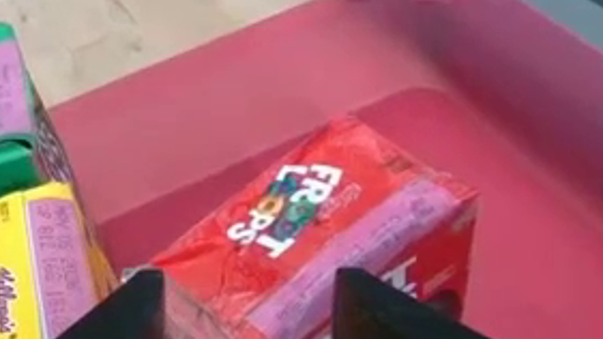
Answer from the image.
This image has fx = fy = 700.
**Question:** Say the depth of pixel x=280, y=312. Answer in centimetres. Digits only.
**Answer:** 13.9

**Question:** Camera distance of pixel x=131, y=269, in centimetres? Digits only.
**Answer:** 29.6

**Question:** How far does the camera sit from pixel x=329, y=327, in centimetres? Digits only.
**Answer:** 14.5

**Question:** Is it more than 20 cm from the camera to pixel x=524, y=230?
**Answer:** yes

